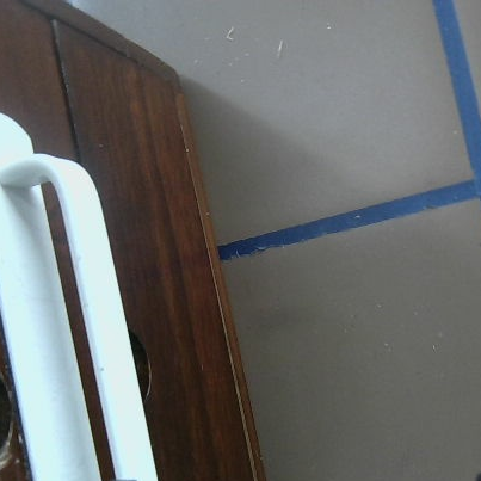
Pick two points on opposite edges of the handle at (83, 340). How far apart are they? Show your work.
Actual size ≈ 4.0 cm
Edges: (9, 355), (126, 332)
Size in pixels = sqrt((126 - 9)^2 + (355 - 332)^2) = 119 px
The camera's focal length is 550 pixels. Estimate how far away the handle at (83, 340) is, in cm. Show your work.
Distance from the camera = focal length * actual size / size in pixels = 550 * 4.0 / 119 = 18.5 cm
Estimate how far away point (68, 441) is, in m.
0.197
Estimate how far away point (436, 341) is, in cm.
29.9
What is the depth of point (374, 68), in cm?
30.7
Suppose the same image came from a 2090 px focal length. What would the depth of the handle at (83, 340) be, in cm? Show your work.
Distance from the camera = focal length * actual size / size in pixels = 2090 * 4.0 / 119 = 70.3 cm
